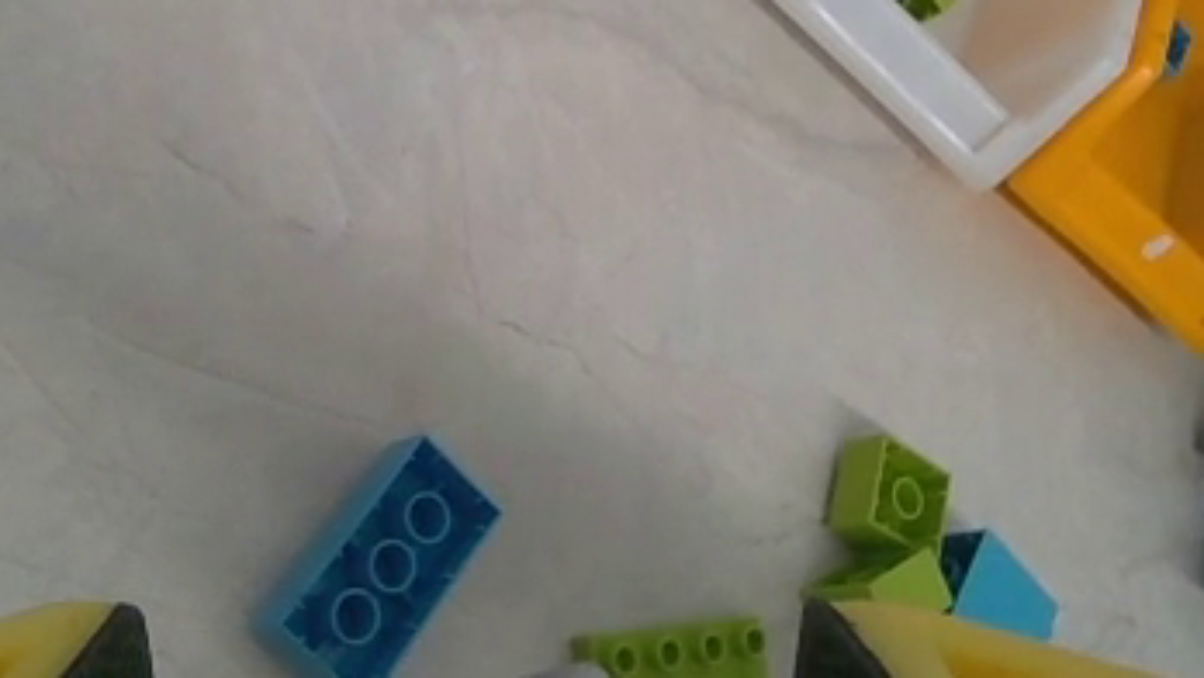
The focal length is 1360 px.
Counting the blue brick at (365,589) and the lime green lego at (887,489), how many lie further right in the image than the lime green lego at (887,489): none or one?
None
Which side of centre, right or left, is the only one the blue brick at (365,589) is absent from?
Right
